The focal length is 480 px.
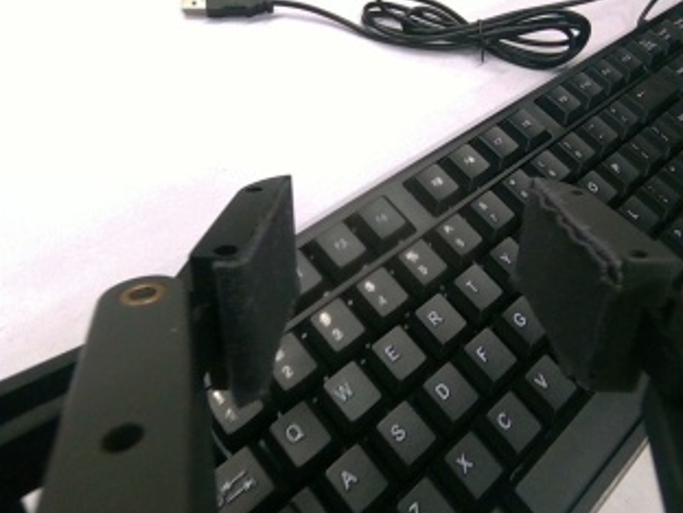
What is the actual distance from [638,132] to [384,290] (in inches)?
6.04

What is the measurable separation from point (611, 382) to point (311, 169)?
0.494 feet

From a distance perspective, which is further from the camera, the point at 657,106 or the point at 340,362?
the point at 657,106

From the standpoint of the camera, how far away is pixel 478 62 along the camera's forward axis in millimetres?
255

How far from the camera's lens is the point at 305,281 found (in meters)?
0.156

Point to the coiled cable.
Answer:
(482, 27)

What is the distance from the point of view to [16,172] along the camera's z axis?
191 mm

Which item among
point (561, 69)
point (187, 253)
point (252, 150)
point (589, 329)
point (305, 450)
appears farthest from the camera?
point (561, 69)

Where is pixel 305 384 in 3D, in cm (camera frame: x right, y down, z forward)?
(-1.0, 3.8, 14.1)

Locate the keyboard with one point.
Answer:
(570, 161)

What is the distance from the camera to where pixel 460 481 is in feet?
0.430

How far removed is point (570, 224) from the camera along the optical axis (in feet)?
0.293

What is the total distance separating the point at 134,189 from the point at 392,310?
113mm

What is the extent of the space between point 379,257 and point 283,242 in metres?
0.066

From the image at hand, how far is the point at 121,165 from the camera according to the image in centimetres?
19.7

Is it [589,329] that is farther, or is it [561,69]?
[561,69]

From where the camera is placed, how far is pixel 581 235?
0.086m

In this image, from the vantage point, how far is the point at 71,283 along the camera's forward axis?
0.558 feet

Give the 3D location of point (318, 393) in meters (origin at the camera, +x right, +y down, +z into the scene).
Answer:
(-0.007, 0.040, 0.141)
